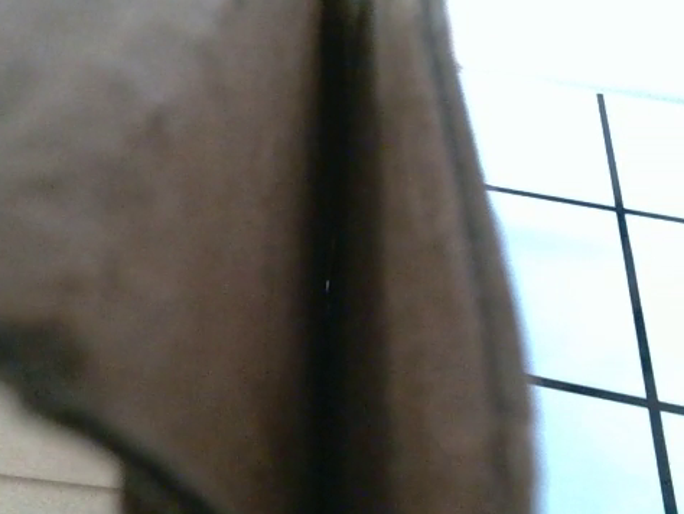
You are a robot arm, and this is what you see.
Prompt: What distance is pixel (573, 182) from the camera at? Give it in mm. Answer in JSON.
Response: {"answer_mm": 277}

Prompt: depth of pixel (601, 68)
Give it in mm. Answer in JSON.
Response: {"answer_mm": 349}

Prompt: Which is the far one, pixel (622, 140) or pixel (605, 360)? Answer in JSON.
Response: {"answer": "pixel (622, 140)"}

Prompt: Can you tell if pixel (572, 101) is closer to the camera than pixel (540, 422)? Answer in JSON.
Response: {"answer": false}

